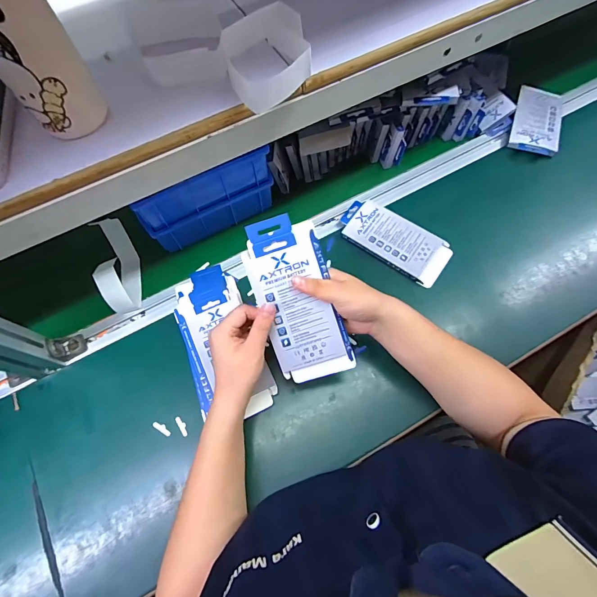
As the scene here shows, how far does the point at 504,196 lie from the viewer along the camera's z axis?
2.100 feet

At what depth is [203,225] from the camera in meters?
0.518

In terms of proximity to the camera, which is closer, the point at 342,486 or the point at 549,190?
the point at 342,486

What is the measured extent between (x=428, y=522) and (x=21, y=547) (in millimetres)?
456

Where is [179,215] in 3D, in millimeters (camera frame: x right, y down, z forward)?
(-165, -115, 485)

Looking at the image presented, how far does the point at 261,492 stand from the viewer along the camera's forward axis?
397 mm

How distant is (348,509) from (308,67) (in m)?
0.405

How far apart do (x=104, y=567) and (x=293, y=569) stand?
0.287 meters

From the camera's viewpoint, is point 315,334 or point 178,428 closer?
point 315,334

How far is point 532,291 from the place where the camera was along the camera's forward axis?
1.677 feet

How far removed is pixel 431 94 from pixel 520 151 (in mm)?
217

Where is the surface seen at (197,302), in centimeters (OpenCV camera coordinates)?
(-14.2, 0.6, 49.3)

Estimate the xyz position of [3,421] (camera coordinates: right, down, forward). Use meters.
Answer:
(-0.384, 0.160, 0.454)

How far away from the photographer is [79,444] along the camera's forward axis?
446 millimetres

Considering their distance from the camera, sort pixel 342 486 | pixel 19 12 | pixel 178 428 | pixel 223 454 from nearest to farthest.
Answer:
1. pixel 19 12
2. pixel 342 486
3. pixel 223 454
4. pixel 178 428

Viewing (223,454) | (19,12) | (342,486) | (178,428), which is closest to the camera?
(19,12)

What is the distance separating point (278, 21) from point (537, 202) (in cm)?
52.6

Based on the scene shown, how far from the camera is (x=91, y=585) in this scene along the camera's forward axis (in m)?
0.388

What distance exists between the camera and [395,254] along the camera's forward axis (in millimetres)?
518

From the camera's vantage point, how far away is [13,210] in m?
0.311

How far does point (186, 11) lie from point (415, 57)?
0.918 ft

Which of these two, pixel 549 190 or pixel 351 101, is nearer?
pixel 351 101

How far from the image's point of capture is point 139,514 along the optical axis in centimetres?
41.3
